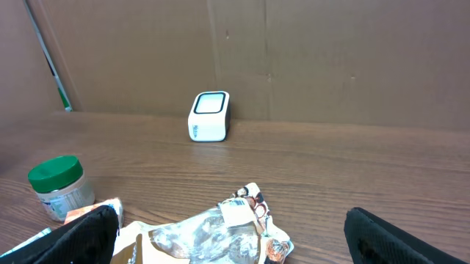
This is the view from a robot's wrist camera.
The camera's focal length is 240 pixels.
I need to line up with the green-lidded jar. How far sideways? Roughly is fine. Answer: 25 cm to the left
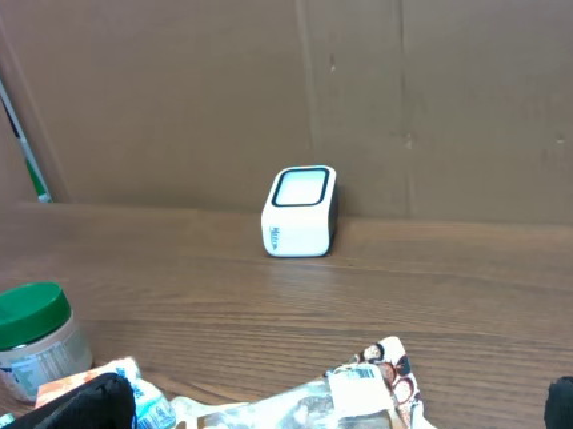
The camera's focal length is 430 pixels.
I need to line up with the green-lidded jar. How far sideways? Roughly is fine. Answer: 25 cm to the left
